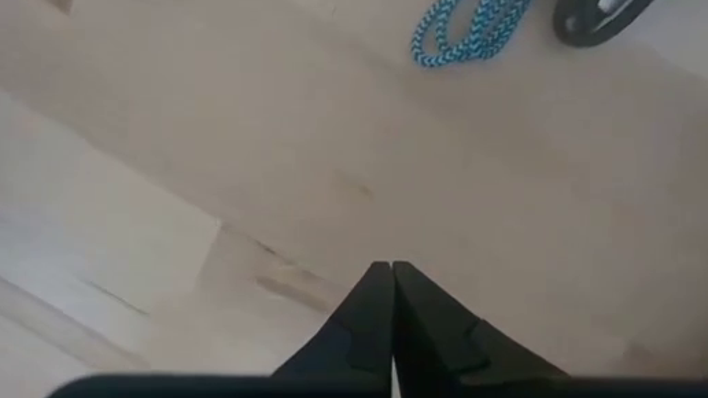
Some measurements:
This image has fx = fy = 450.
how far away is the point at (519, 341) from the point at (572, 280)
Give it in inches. I'd say 1.4 in.
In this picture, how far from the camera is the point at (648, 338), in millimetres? Maybe 182 mm.
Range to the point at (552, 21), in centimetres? It's about 15.3 cm away.
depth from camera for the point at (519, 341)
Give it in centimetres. I'd say 19.1 cm.
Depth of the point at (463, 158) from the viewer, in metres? I'd say 0.174 m.
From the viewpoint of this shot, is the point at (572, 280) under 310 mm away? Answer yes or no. yes
